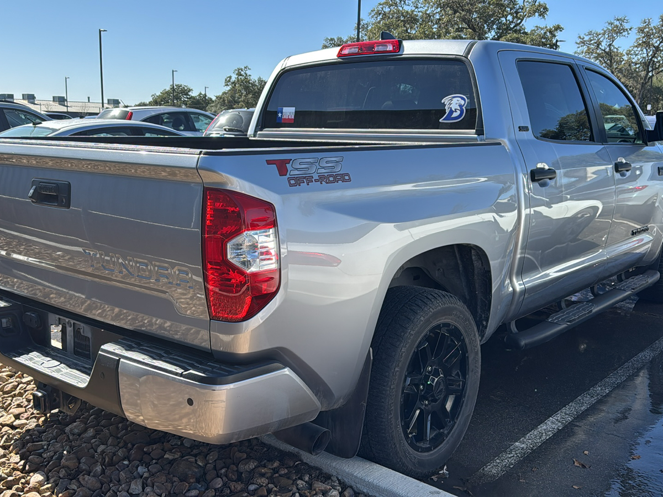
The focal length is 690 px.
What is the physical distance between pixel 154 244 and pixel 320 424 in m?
1.09

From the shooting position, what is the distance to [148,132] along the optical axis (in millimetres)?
9556

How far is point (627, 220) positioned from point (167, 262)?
360cm

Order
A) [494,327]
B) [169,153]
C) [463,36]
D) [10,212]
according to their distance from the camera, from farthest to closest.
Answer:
[463,36] > [494,327] > [10,212] > [169,153]

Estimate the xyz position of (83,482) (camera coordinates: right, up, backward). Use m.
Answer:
(-1.06, -1.00, -2.93)

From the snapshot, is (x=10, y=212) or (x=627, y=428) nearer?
(x=10, y=212)

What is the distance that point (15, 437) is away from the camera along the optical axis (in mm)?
3393

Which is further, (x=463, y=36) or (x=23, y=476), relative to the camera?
(x=463, y=36)

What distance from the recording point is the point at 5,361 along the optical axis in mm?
2952

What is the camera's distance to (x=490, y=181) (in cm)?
328

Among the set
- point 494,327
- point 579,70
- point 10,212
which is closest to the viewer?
point 10,212

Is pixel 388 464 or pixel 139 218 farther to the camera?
pixel 388 464

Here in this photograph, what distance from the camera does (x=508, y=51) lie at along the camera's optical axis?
3.90 metres

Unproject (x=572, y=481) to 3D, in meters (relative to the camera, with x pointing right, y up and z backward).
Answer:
(1.08, -1.04, -3.11)

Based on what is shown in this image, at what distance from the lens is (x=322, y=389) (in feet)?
8.43

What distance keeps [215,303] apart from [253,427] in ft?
1.48

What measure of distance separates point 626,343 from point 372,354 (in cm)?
305

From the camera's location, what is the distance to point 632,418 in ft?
12.4

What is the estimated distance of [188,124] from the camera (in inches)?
564

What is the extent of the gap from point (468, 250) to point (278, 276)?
1.38 metres

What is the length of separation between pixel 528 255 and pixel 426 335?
97 cm

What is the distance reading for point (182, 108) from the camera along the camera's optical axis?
14072 millimetres

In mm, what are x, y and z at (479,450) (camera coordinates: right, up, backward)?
(731, -998, -3424)
